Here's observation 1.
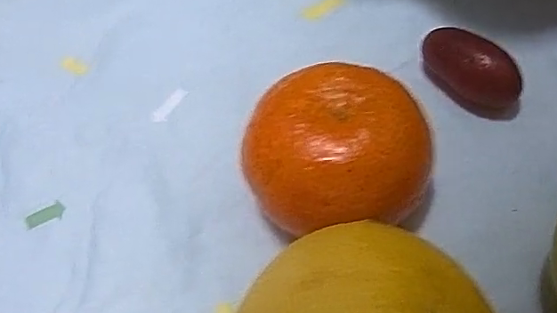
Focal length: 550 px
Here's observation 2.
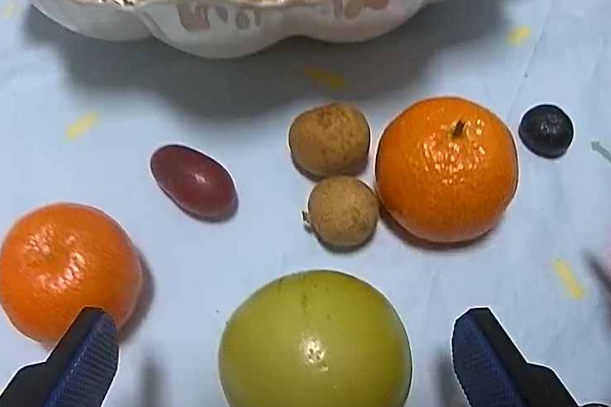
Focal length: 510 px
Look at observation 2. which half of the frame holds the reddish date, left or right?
Left.
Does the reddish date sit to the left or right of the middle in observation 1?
Right.
